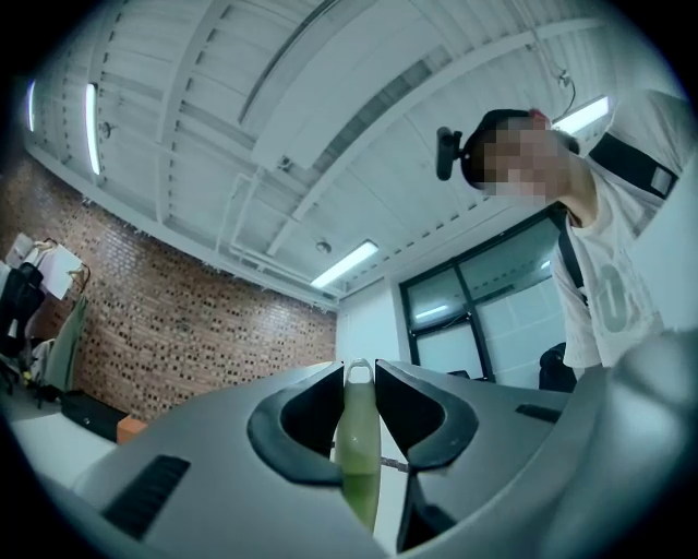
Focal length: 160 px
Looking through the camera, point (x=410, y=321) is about 239 cm away.
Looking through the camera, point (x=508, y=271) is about 161 cm away.
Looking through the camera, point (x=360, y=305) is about 287 cm away.
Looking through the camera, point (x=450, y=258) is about 223 cm away.
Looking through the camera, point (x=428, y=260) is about 227 cm away.
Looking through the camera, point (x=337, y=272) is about 217 cm away.
